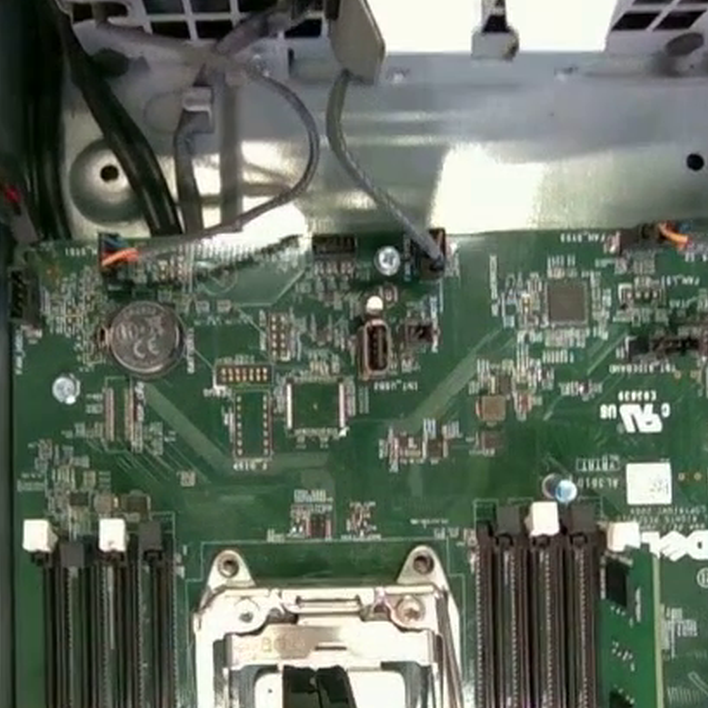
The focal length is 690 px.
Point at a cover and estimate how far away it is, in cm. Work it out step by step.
Pixel: (321, 624)
Endpoints: (195, 662), (459, 657)
Apparent span = √((459 - 195)² + (662 - 657)²) = 264 px
Physical span ≈ 7.5 cm
Distance = focal length × physical span / apparent span = 690 × 7.5 / 264 = 19.6 cm
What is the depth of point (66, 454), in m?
0.199
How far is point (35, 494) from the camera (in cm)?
19.9
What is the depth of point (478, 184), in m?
0.214
